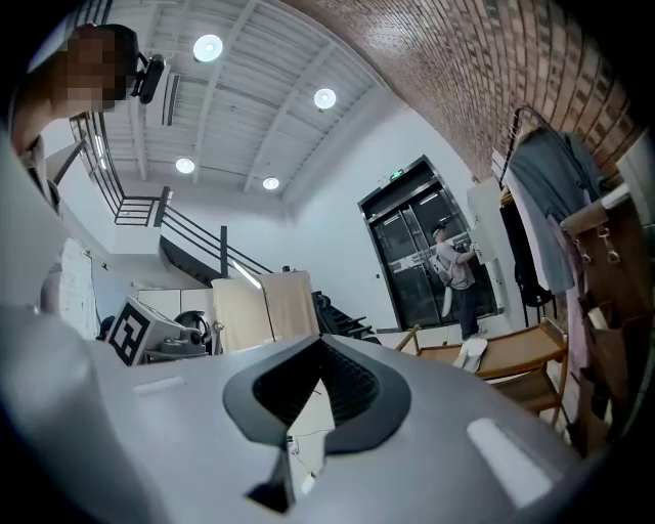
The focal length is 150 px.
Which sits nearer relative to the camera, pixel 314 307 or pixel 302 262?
pixel 314 307

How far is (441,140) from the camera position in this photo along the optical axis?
225.6 cm

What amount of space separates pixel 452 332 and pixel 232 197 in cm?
691.6

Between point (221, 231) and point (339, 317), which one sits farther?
point (339, 317)

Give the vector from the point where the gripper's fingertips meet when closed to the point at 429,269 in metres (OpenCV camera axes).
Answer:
(2.125, 0.162, 2.678)

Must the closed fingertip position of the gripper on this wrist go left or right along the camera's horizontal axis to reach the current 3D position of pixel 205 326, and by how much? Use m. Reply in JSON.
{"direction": "left", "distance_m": 0.670}

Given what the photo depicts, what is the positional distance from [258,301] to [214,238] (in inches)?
83.89

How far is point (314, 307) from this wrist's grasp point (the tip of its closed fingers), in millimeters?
3136

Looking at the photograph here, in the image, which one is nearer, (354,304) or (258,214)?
(354,304)

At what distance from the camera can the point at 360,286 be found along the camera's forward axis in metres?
3.810

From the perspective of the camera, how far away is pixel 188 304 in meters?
2.350

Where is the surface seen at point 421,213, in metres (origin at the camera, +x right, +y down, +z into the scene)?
(2.039, -0.965, 2.896)

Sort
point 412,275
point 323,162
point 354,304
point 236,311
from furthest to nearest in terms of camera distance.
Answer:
point 323,162 > point 354,304 > point 412,275 > point 236,311

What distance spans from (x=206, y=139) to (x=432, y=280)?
6758 mm

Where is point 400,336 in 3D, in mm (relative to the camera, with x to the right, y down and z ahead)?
(1584, 1609, 2845)

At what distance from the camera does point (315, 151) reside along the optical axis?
4.750 metres

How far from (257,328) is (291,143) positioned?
517.7cm

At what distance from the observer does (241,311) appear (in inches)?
96.09

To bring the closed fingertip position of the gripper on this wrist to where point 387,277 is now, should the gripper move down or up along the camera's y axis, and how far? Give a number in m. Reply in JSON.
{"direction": "down", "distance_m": 0.373}

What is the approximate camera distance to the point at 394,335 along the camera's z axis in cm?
302.0

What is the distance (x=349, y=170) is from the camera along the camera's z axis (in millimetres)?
3974

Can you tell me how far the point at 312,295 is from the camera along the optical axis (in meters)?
3.136

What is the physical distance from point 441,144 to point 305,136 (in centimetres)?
381.2

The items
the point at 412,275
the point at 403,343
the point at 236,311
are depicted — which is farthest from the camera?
the point at 412,275

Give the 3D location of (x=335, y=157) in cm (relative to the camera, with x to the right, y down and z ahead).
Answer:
(33.0, -317.1, 430.6)

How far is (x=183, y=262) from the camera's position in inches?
114.63

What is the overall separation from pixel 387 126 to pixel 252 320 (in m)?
5.332
